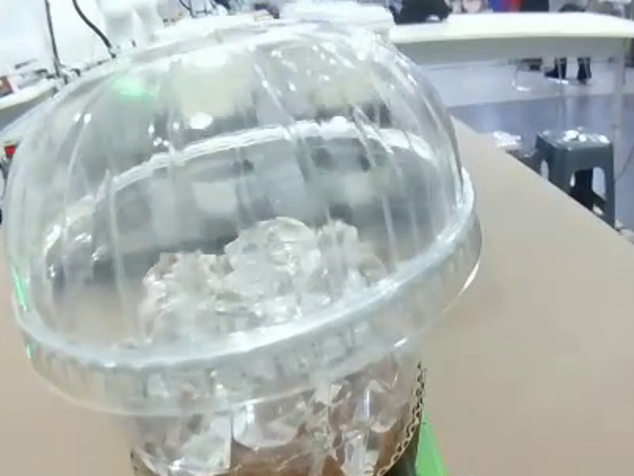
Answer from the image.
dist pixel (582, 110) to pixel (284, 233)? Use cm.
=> ~442.5 cm
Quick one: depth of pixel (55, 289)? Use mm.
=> ~83 mm
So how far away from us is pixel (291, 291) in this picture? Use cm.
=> ~8.0 cm
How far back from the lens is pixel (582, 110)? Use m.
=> ~3.906 m
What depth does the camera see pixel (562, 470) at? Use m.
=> ~0.231 m
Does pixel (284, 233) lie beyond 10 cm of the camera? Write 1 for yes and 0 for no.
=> 0
